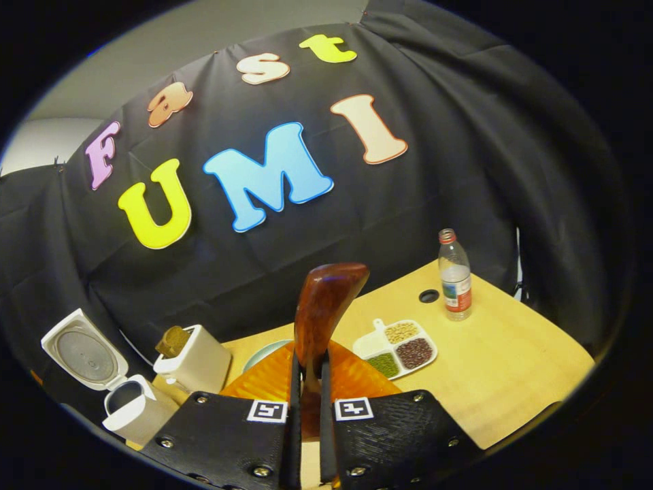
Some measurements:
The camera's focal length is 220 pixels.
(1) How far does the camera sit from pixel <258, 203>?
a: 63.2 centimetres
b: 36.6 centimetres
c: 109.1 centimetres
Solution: a: 63.2 centimetres
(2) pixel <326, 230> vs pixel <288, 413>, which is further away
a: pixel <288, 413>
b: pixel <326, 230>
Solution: b: pixel <326, 230>
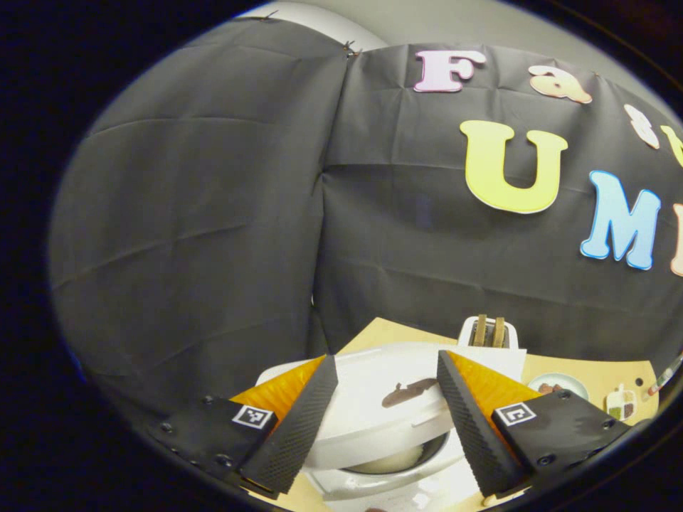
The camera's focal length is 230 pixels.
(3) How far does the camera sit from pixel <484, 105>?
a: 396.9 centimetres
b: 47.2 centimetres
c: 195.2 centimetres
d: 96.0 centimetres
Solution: b: 47.2 centimetres
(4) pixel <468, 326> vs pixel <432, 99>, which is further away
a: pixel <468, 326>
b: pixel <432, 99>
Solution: b: pixel <432, 99>
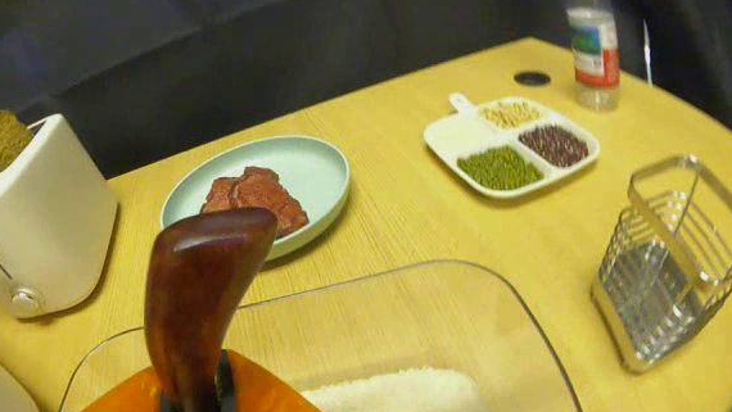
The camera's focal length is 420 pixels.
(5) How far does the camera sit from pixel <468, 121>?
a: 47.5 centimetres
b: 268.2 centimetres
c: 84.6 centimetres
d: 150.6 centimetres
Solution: a: 47.5 centimetres
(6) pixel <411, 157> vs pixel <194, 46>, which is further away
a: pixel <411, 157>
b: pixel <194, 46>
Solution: b: pixel <194, 46>
